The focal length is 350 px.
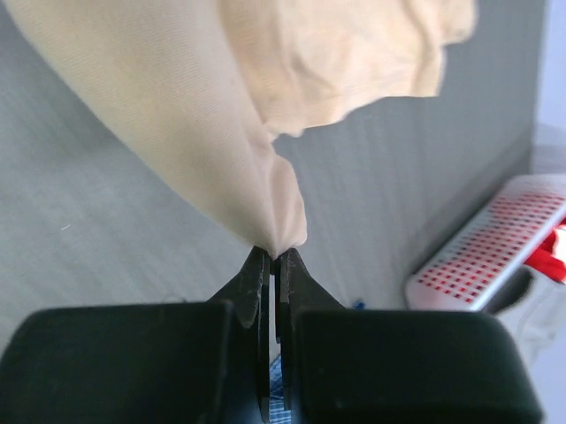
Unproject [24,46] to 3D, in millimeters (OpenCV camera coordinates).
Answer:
(-138, -88, 182)

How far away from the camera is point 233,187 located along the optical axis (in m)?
0.126

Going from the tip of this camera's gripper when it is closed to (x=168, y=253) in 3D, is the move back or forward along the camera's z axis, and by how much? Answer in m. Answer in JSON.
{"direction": "forward", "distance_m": 0.117}

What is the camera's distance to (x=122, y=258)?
0.248 m

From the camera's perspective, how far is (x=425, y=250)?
47.5 cm

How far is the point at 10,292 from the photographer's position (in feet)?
0.710

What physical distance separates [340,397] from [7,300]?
0.263 metres

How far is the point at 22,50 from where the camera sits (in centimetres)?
18.2

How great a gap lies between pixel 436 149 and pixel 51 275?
40.1cm

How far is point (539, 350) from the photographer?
0.463m

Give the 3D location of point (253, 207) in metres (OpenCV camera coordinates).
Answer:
(-0.011, -0.002, 0.128)

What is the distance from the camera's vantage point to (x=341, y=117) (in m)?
0.314

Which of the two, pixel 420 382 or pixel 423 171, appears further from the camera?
pixel 423 171

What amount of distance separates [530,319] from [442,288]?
0.390 feet

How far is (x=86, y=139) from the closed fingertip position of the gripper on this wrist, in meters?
0.148

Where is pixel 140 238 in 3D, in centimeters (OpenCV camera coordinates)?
(-10.5, 2.0, 25.1)

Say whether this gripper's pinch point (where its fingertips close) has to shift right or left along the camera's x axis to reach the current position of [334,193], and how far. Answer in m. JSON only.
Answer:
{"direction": "right", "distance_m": 0.052}

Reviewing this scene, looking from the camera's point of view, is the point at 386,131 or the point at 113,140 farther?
the point at 386,131

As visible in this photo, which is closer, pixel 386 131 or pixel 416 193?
pixel 386 131

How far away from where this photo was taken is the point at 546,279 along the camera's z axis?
39.8 centimetres

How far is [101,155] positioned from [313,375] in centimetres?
22.8

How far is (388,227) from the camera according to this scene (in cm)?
41.1

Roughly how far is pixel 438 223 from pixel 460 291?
103 mm

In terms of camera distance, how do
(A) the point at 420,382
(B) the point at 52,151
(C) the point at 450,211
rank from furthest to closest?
1. (C) the point at 450,211
2. (B) the point at 52,151
3. (A) the point at 420,382

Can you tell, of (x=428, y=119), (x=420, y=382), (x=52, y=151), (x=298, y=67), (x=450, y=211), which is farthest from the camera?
(x=450, y=211)

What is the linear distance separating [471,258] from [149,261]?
38.3 cm

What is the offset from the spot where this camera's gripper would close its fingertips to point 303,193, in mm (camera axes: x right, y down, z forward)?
(21, -35, 171)
